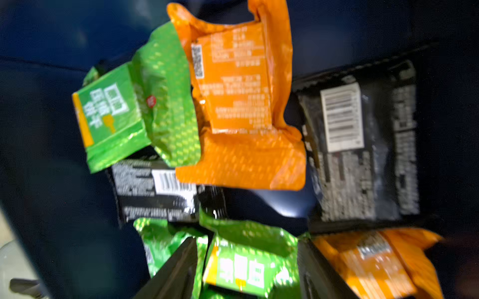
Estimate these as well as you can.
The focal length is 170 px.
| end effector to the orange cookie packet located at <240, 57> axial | 0.9 in. |
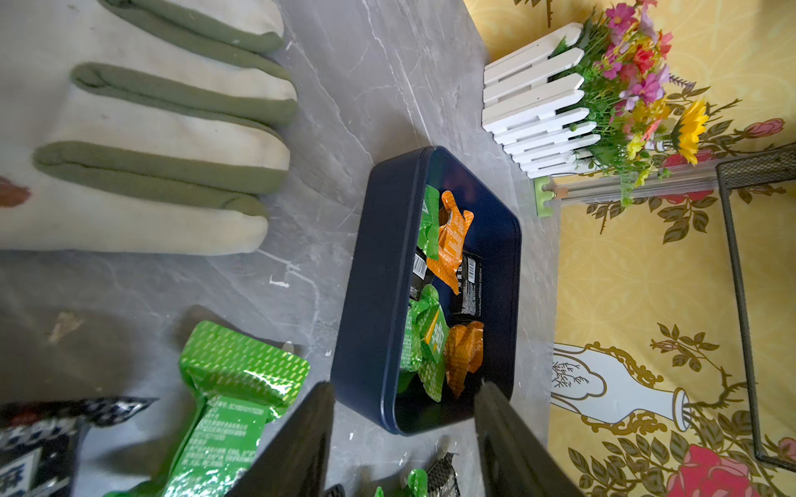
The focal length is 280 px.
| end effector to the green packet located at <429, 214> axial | 6.9 in. |
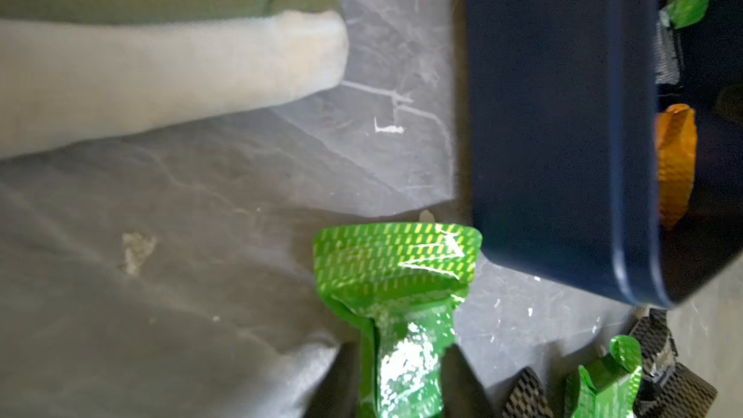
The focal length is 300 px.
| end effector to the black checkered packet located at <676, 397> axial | 2.6 in. |
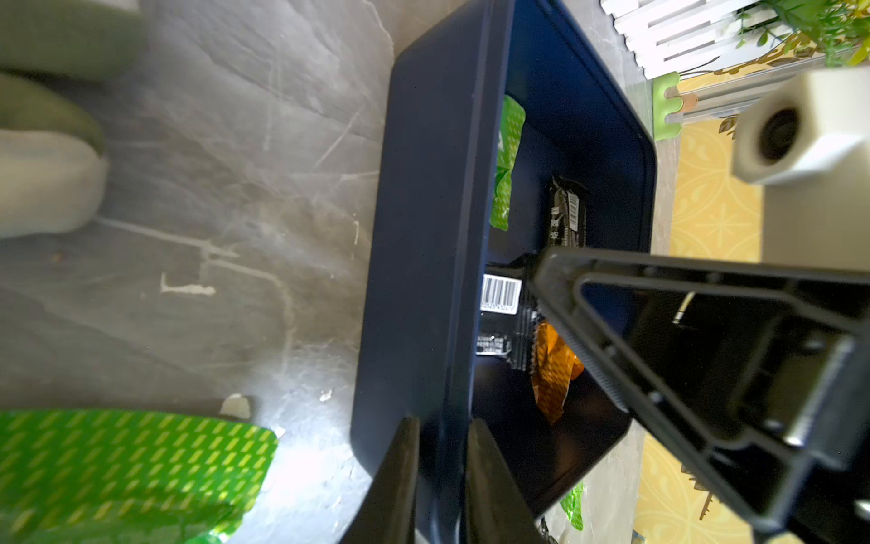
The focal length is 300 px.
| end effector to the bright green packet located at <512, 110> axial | 5.2 in. |
